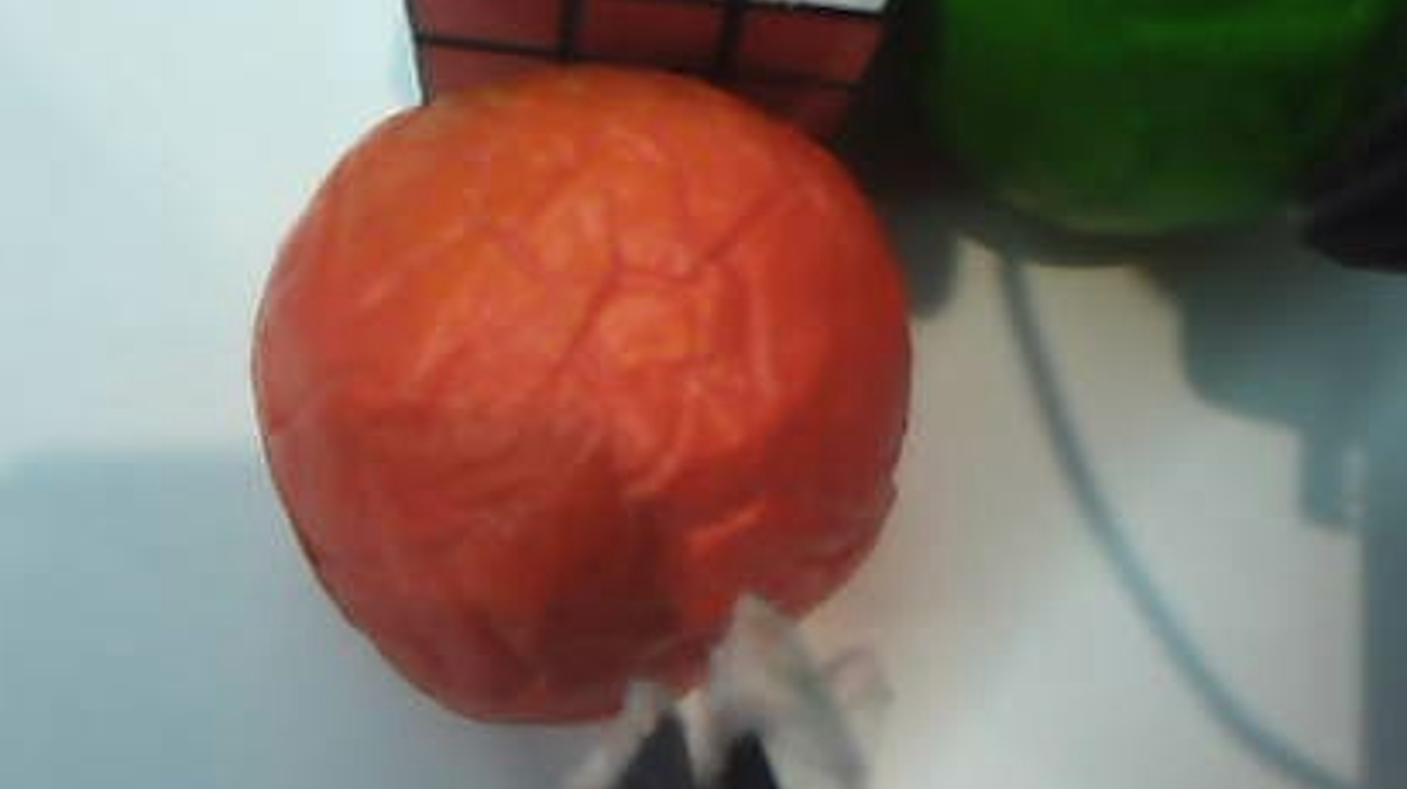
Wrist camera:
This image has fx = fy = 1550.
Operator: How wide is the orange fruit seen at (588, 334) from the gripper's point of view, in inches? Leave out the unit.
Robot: 2.6
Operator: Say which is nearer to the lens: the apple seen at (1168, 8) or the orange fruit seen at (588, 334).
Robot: orange fruit
